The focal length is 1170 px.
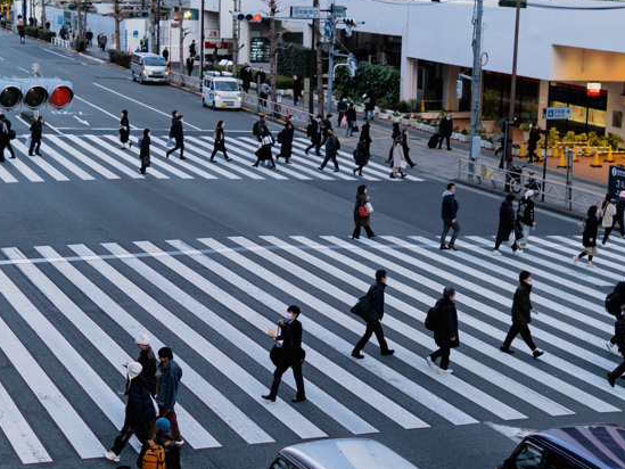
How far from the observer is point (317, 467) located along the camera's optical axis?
1098 centimetres

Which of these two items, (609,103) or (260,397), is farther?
(609,103)

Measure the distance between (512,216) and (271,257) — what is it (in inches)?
241

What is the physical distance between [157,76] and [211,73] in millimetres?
5993

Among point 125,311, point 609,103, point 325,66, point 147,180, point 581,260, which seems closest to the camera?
point 125,311

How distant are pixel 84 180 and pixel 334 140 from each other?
8.77m

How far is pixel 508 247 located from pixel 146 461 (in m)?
19.3

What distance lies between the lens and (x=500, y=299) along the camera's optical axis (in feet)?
80.1

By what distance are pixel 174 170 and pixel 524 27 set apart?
18099 mm

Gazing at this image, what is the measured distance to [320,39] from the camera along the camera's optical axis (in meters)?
63.7

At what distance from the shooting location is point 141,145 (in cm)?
3712

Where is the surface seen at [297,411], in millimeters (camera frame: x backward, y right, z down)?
(-16922, -215, 2559)

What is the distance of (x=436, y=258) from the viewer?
28033 millimetres

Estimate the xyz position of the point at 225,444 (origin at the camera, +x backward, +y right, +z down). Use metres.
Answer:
(-15.55, -1.15, 2.79)

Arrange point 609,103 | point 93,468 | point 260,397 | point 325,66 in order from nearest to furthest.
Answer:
point 93,468
point 260,397
point 609,103
point 325,66

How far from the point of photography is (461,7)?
53.9m

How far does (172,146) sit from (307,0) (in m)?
31.4

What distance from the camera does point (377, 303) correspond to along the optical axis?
19.4 meters

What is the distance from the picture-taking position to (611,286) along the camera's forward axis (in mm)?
26102

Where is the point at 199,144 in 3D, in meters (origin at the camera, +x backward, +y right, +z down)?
(-45.91, -4.43, -3.56)

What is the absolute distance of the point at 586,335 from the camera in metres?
21.9

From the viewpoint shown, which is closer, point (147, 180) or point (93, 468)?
point (93, 468)

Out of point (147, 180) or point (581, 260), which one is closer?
point (581, 260)
